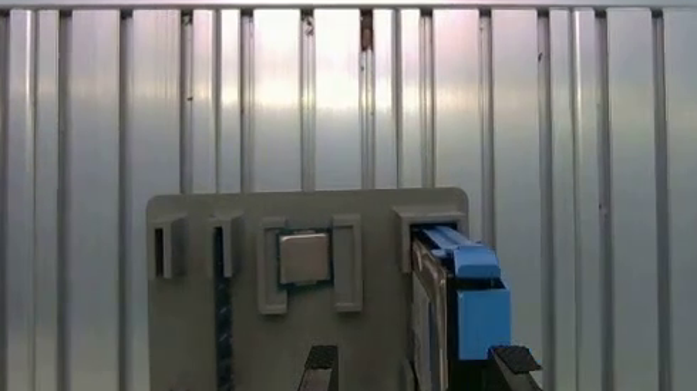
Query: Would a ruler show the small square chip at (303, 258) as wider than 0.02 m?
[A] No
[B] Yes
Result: B
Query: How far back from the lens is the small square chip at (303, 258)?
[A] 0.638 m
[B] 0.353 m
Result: B
